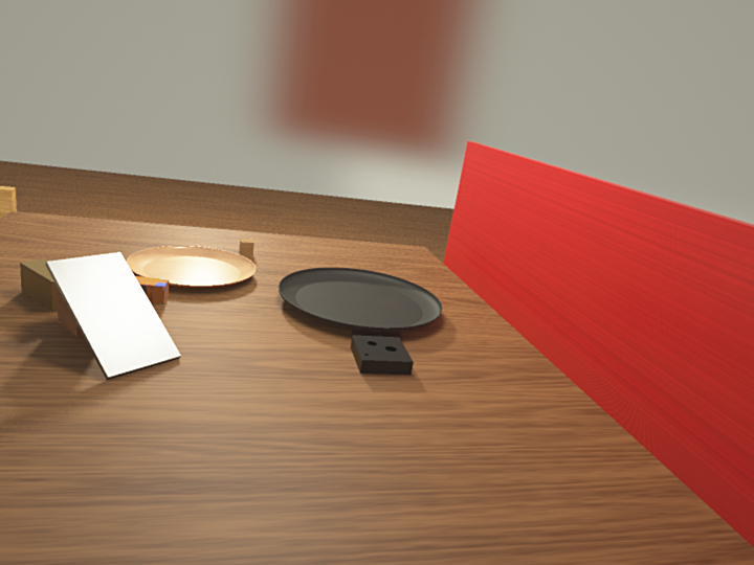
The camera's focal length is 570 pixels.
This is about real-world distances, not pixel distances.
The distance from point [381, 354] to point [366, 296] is 26 cm.
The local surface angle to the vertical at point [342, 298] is 90 deg.
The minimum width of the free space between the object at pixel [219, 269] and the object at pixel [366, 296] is 6 cm.
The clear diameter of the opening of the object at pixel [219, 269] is 21 cm.
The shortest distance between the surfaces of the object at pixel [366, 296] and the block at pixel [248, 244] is 15 cm.
